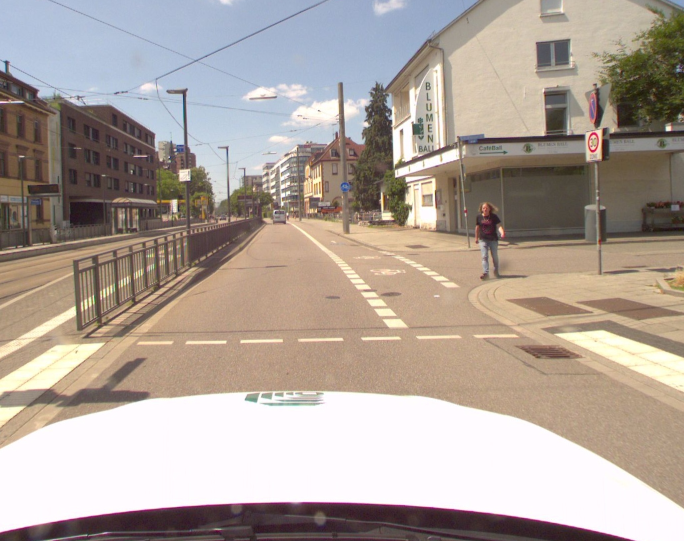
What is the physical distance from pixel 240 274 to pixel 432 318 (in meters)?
5.74

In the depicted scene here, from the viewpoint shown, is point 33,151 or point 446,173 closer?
point 446,173

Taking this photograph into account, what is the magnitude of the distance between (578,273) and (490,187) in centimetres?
1088

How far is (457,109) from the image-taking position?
25.2 metres

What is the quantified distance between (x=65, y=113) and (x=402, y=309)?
177 ft

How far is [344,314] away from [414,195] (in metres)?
25.3

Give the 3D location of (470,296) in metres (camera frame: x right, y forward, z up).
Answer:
(2.12, 8.75, -0.39)

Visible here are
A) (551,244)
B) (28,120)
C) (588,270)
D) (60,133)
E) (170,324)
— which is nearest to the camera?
(170,324)

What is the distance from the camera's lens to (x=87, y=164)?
5429 cm

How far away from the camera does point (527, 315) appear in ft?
23.6

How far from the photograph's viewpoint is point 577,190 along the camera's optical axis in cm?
2002

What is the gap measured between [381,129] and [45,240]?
39.2m

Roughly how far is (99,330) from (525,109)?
24.1 meters

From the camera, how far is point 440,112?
25475mm

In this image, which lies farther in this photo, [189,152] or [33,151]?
[33,151]

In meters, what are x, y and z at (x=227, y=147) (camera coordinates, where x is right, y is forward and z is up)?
(-5.74, 22.87, 5.95)

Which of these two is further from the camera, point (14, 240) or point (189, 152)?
point (14, 240)

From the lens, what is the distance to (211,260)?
13.7 metres

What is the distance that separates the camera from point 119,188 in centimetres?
6605

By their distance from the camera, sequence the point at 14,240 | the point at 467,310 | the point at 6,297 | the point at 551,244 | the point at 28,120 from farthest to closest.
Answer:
the point at 28,120
the point at 14,240
the point at 551,244
the point at 6,297
the point at 467,310

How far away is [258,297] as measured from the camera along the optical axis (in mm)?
8393

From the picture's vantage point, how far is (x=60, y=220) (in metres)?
48.0

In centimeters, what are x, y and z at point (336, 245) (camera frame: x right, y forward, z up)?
(-39, 2196, 115)
